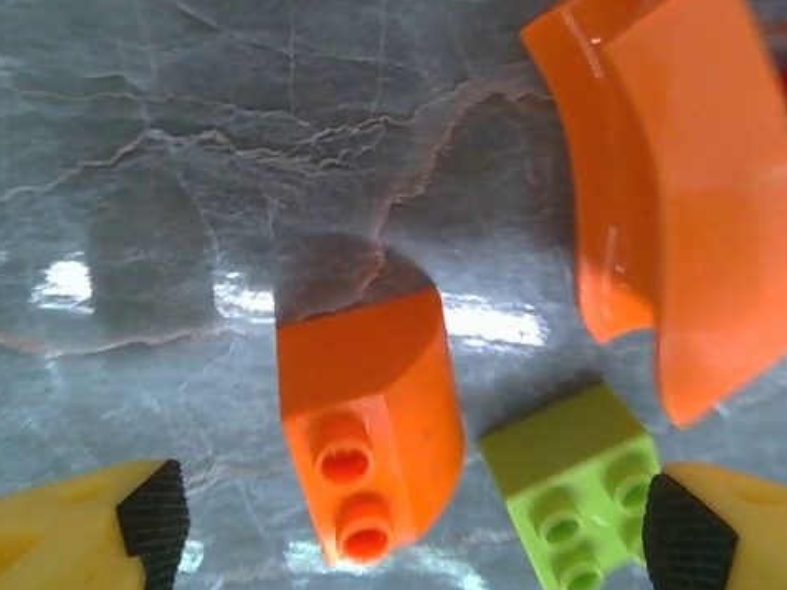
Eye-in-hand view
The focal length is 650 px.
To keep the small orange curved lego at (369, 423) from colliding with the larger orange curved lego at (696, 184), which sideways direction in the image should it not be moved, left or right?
right
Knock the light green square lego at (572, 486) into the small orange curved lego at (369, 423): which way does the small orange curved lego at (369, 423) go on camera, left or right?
left
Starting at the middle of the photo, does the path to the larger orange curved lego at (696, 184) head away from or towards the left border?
away from
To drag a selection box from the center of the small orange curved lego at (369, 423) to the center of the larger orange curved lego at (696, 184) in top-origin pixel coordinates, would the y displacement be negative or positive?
negative
